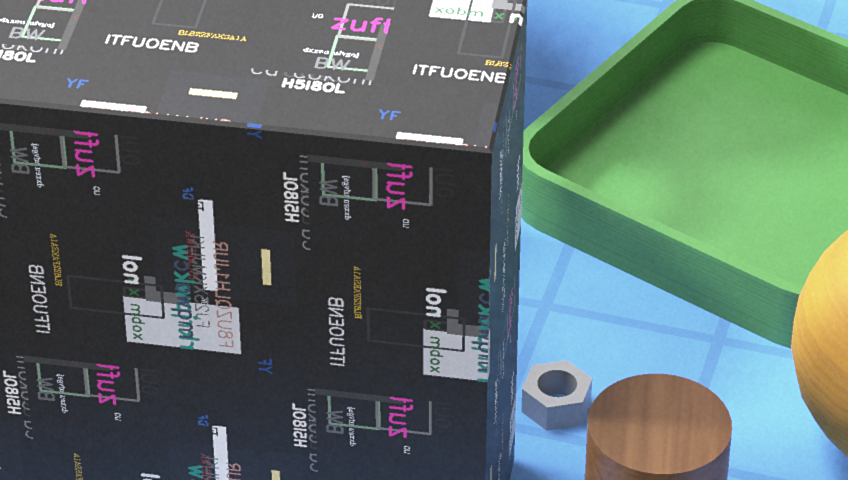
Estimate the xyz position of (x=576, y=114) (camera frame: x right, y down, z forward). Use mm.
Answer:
(43, -35, 833)

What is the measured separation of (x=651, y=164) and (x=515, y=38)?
0.196 metres

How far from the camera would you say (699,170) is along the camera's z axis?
2.725ft

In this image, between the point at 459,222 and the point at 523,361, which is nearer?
the point at 459,222

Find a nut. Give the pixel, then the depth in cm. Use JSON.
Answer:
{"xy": [556, 383], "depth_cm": 76.3}

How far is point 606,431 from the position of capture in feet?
2.156

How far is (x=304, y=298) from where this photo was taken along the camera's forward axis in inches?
25.53

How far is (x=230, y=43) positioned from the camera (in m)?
0.641

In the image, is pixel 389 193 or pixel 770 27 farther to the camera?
pixel 770 27

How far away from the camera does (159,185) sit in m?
0.634

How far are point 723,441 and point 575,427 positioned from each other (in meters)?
0.105

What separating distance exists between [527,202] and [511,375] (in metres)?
0.108

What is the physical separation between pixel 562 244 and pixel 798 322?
10.1 centimetres

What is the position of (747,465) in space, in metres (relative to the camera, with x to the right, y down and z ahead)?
(0.081, 0.057, 0.746)

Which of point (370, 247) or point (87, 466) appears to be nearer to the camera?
point (370, 247)

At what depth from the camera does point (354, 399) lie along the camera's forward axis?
0.666m

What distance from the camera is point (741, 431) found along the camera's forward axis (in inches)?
29.74

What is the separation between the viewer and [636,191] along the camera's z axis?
82.3cm
